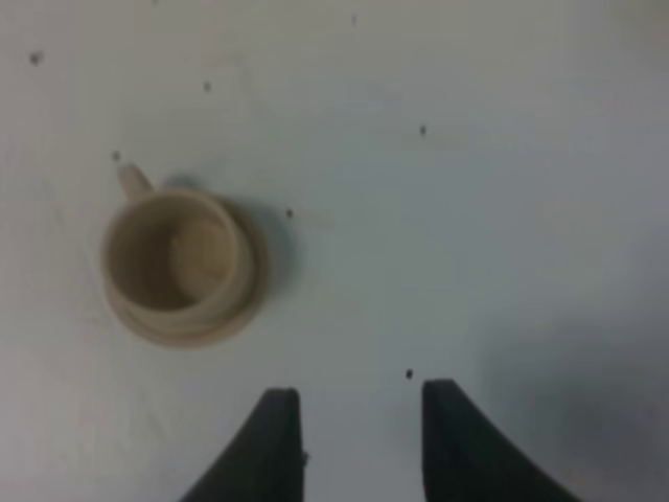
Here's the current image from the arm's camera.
Prompt: Tell me the distance from the viewpoint to the cup at (177, 260). No need to be exact. Reply in plain English.
Response: The camera is 0.29 meters from the cup at (177, 260).

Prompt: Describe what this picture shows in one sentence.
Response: A beige cup with a matching round base or saucer sits on a pale surface dotted with small dark spots, with two dark gripper fingers at the bottom edge.

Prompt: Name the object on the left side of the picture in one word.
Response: Cup

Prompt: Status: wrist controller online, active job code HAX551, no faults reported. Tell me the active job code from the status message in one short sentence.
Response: The active job code is HAX551.

Prompt: How far does the cup at (177, 260) sit from the spot at pixel (660, 410)? No need to be exact. Reply in plain English.
Response: It's about 0.23 meters.

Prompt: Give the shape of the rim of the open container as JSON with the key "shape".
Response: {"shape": "round"}

